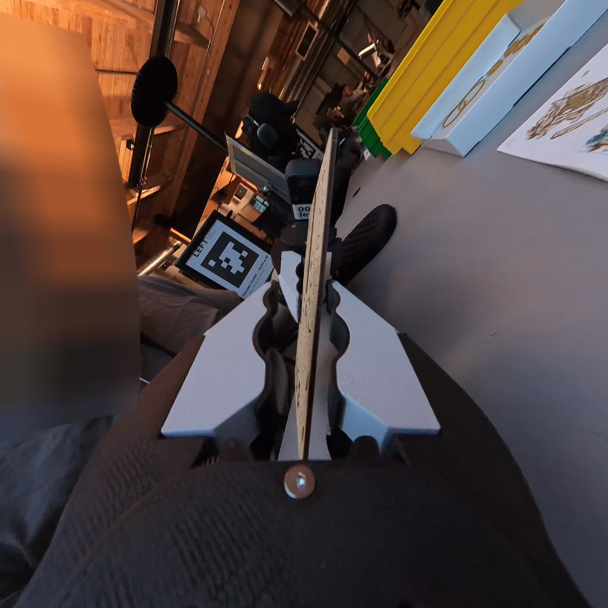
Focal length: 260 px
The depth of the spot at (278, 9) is 388.3 centimetres.
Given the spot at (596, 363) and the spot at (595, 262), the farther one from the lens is the spot at (595, 262).
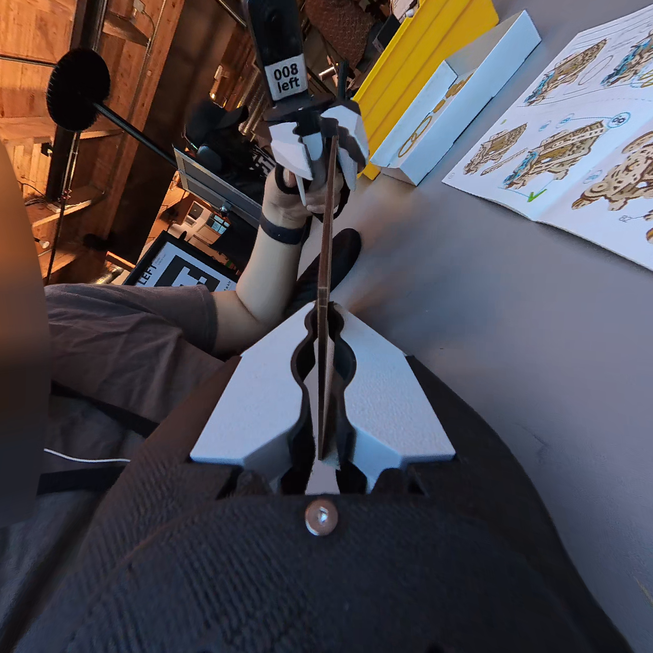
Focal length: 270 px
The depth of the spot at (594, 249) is 13.2 centimetres.
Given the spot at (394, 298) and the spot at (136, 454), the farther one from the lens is the spot at (394, 298).
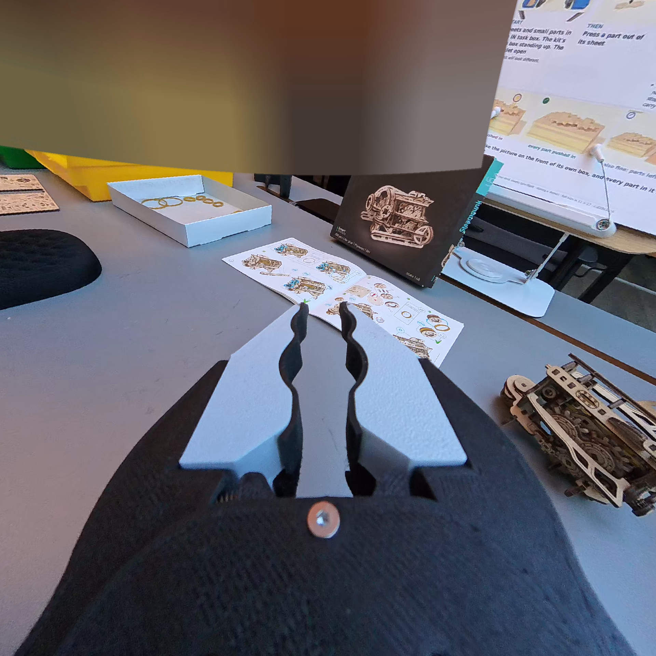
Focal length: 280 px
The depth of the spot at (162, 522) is 5.3 centimetres.
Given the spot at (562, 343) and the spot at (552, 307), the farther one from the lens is the spot at (552, 307).
